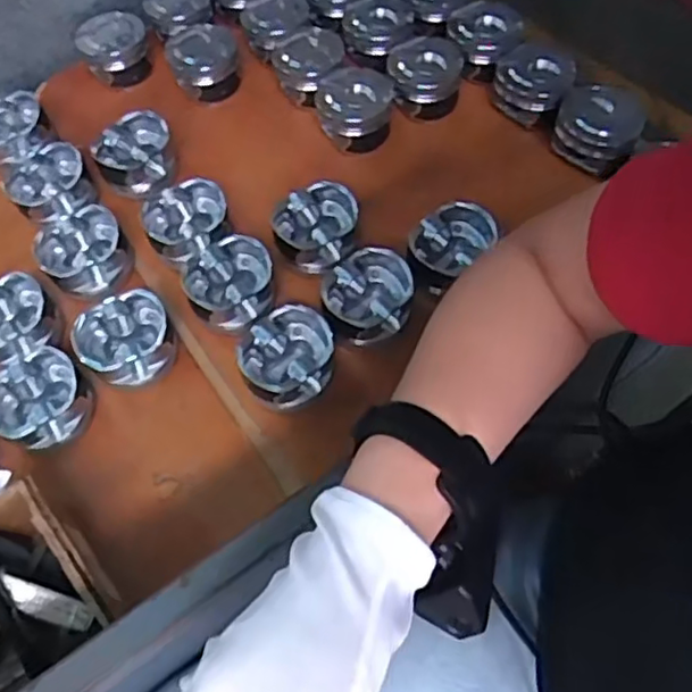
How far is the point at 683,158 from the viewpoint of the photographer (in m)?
0.287

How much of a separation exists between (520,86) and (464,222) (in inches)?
7.20

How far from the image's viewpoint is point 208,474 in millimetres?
626

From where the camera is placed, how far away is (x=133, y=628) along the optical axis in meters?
0.377

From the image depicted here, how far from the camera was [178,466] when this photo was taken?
62.7cm

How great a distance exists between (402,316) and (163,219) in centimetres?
26.4

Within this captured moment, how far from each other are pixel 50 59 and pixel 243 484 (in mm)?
598

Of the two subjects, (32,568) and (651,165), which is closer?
(651,165)

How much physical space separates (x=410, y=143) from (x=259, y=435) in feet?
1.288

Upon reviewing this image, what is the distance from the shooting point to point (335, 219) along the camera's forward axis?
72.0 centimetres

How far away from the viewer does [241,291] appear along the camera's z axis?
648mm

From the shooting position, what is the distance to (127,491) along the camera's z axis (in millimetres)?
625

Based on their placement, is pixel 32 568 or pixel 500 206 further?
pixel 500 206

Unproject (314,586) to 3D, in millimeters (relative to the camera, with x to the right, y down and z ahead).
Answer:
(-13, 91, 279)

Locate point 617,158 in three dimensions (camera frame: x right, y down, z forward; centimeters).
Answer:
(27.9, -19.6, 73.8)

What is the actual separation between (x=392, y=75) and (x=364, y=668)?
0.664 metres

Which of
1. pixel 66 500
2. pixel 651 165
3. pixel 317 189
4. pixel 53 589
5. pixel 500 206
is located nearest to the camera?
pixel 651 165

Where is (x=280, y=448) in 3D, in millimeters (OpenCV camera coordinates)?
(-59, 89, 636)

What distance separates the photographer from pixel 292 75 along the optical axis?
0.780 metres

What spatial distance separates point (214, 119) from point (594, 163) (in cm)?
42.4

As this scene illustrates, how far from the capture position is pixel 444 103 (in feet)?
2.591

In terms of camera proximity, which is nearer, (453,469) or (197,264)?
(453,469)

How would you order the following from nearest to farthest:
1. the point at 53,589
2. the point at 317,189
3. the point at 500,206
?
1. the point at 53,589
2. the point at 317,189
3. the point at 500,206
